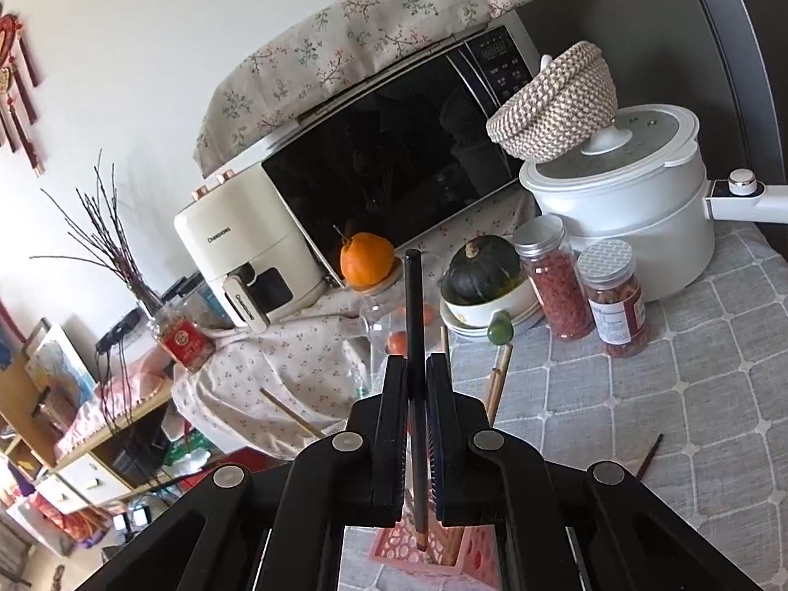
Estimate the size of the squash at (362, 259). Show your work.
Actual span: about 8.0 cm
Opposite edges: (340, 271), (392, 245)
Span in the image = sqrt((392 - 340)^2 + (271 - 245)^2) = 58 px
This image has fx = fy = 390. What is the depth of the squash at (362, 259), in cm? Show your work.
Depth = focal length * actual span / span in the image = 390 * 8.0 / 58 = 53.8 cm
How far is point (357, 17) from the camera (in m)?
0.466
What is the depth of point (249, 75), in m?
0.478
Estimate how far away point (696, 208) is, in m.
0.333
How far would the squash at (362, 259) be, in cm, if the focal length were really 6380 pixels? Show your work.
Depth = focal length * actual span / span in the image = 6380 * 8.0 / 58 = 880.0 cm
